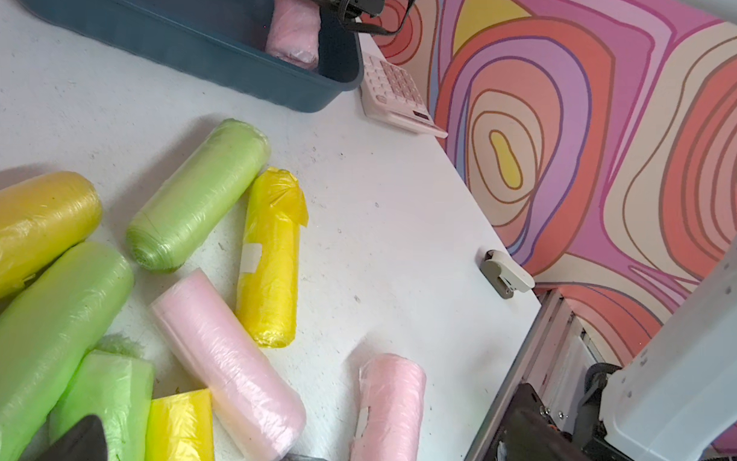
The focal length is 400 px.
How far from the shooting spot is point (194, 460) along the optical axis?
0.23m

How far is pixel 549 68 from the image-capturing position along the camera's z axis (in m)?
0.60

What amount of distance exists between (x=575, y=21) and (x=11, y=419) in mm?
672

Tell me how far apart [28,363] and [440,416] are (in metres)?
0.37

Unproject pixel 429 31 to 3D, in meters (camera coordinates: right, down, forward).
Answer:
(0.093, -0.302, 0.665)

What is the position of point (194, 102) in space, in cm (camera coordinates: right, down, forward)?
(-17.3, -11.9, 37.2)

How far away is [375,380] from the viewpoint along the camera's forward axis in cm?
35.9

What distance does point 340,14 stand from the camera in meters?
0.38

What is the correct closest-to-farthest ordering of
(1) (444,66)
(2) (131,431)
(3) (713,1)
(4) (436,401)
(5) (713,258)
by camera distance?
(2) (131,431)
(3) (713,1)
(4) (436,401)
(5) (713,258)
(1) (444,66)

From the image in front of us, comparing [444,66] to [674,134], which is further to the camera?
[444,66]

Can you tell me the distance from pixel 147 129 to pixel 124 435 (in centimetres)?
23.4

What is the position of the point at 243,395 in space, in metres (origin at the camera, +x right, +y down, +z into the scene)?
(-0.085, 0.103, 0.264)

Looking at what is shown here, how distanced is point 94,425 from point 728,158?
0.66 meters

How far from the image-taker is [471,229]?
0.62 metres

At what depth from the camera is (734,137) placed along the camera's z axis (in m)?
0.53

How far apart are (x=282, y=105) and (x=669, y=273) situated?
55.2cm

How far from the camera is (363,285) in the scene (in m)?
0.43

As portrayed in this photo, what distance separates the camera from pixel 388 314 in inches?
17.45

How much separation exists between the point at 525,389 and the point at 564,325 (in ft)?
0.61

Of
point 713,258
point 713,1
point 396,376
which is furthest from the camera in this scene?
point 713,258

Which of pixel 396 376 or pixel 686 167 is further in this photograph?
pixel 686 167

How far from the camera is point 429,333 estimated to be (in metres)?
0.47

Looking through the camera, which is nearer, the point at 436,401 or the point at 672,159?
the point at 436,401
